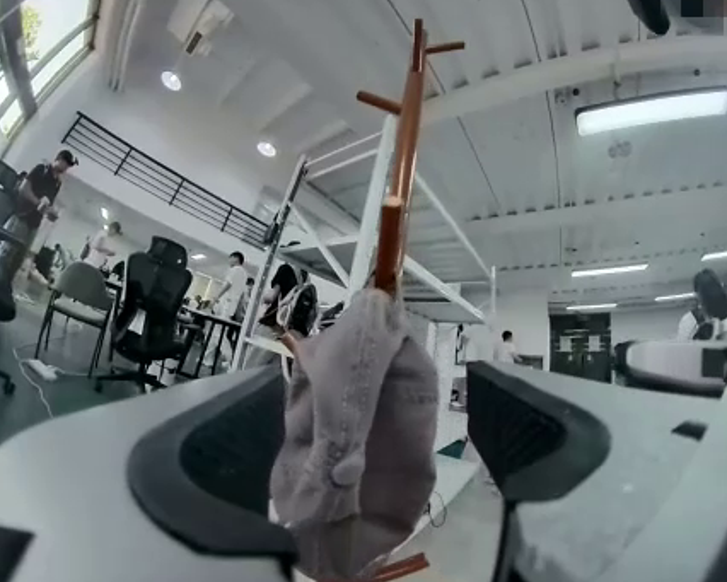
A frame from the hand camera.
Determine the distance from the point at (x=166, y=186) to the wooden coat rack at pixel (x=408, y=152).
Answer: 6.42 metres
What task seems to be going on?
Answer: The gripper seems to be hanging a grey cap on a wooden coat rack or taking it off.
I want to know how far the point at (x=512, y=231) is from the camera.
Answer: 3.03 metres
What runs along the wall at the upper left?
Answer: It is a black metal railing.
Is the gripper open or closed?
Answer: It is open.
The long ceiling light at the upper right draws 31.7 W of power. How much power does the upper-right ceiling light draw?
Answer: The upper-right ceiling light draws 31.7 W.
